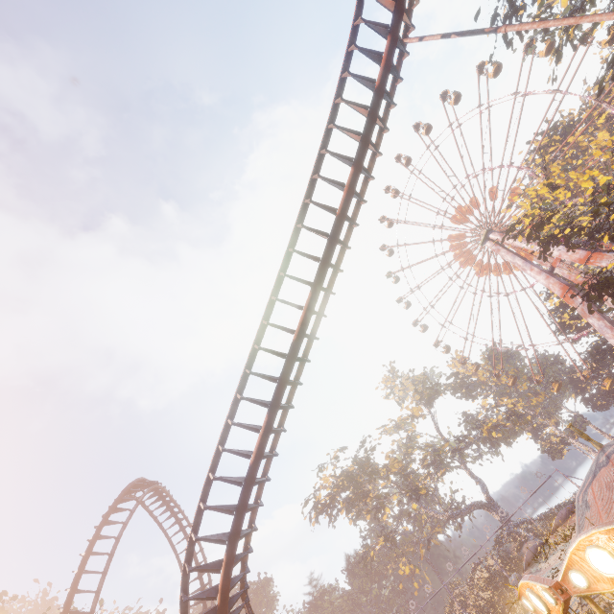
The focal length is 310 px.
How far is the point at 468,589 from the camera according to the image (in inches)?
1687

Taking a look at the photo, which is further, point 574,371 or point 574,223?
point 574,371

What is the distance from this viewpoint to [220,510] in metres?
10.2

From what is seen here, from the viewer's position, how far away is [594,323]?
1289 inches

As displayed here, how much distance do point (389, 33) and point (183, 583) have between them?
64.0 feet

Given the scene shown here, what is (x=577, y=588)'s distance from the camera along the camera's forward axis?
16.4 feet

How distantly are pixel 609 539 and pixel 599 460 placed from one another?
3.40 m

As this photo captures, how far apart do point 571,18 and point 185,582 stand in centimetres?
1947

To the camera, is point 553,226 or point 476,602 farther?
point 476,602

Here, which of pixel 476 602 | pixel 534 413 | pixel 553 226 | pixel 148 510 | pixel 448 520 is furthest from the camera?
pixel 534 413

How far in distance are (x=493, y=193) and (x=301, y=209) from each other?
43068mm

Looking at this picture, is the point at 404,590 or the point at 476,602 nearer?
the point at 476,602

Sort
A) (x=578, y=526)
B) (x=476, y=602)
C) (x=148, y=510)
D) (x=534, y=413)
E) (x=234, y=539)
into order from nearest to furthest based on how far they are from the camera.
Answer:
1. (x=578, y=526)
2. (x=234, y=539)
3. (x=148, y=510)
4. (x=476, y=602)
5. (x=534, y=413)

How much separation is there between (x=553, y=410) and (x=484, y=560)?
3813cm

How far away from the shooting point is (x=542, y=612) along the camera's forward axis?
229 inches

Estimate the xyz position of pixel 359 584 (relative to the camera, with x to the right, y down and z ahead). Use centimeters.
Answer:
(1076, 5714, 6316)

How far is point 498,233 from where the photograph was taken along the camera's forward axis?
40.4 metres

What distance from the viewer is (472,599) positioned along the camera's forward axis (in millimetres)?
38531

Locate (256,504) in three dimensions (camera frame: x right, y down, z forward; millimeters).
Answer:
(-1815, 7104, 11062)

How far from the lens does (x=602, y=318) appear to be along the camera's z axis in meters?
32.1

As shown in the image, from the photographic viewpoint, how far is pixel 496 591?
1431 inches

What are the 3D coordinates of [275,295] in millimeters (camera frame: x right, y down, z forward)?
(-1112, -428, 10953)

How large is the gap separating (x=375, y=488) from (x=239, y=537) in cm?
7115
